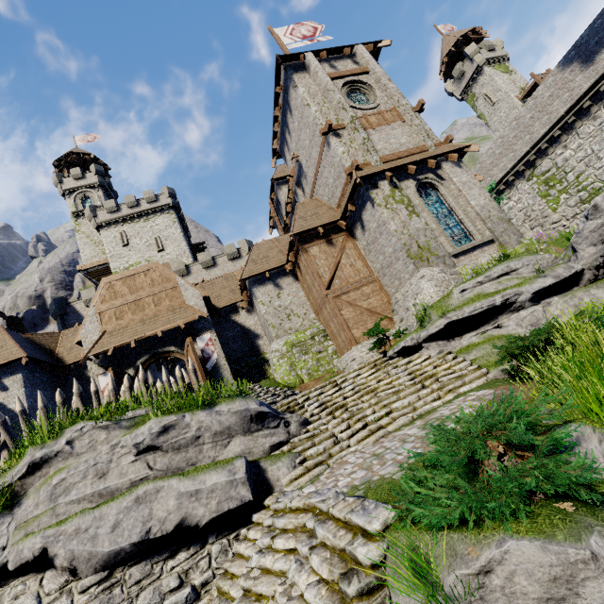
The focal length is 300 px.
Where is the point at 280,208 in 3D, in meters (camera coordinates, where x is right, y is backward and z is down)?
(-1.88, -26.75, -8.32)

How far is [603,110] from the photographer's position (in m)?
18.0

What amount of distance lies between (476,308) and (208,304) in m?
13.9

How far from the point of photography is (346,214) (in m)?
16.7

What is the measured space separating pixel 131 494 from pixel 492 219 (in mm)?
16845

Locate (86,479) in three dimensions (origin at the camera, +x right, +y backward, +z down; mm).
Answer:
(-5068, -7098, 4181)

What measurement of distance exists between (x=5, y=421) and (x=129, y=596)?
6.70 m

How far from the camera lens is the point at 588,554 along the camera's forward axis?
2.24 meters

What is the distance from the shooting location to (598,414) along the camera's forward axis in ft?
12.0

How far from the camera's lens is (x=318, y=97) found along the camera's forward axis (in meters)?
16.5

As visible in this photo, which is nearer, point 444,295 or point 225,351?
point 444,295

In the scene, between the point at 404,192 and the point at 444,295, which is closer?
the point at 444,295

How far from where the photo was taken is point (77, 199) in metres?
44.4

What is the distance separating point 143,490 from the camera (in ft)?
21.7

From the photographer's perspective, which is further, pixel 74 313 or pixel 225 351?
pixel 74 313

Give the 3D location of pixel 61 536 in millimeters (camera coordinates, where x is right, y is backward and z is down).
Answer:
(-4859, -6109, 4744)

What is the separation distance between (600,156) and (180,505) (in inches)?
1102

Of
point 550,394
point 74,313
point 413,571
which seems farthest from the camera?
point 74,313

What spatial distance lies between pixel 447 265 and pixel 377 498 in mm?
10784

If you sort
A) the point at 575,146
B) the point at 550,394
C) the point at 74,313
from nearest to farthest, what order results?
the point at 550,394 → the point at 575,146 → the point at 74,313

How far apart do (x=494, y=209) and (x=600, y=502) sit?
14.7 meters

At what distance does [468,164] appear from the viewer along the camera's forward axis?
7700 cm

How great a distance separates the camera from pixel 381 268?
15.5 metres
